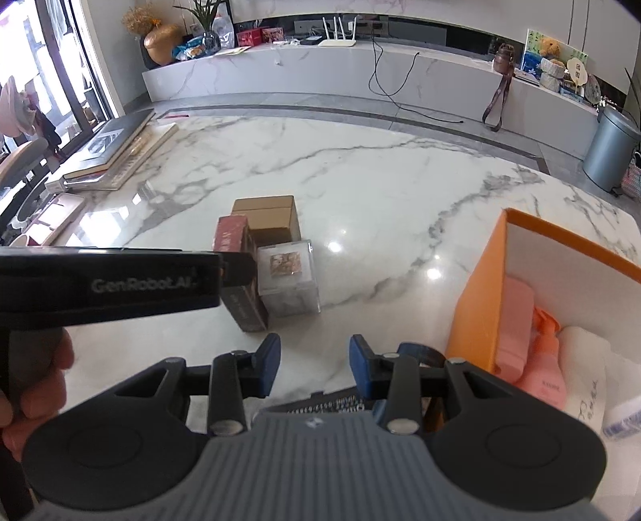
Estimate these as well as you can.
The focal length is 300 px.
depth reading for the surface at (166,289): 9 centimetres
camera-to-surface at (198,39) distance: 154 centimetres
less depth (the surface at (449,103) vs the surface at (184,61)): the surface at (449,103)
farther target (the surface at (482,264), the surface at (535,161)): the surface at (535,161)
depth of the surface at (552,427): 4 centimetres
distance the surface at (482,264) to the surface at (552,427): 17 centimetres
